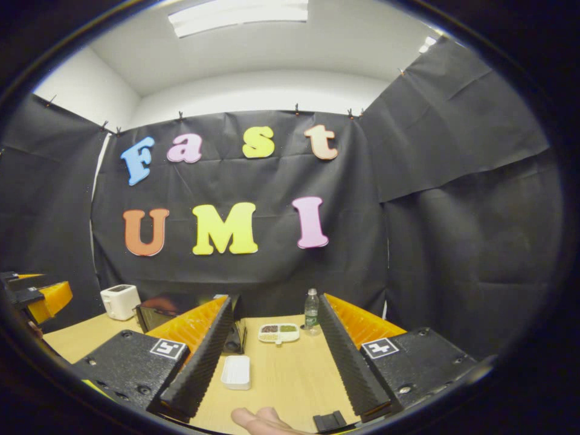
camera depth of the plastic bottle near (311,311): 24.8 inches.
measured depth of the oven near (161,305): 18.9 inches.
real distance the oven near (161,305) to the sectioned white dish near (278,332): 17.8 inches.
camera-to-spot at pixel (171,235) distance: 36.0 inches.
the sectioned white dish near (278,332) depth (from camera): 24.8 inches.
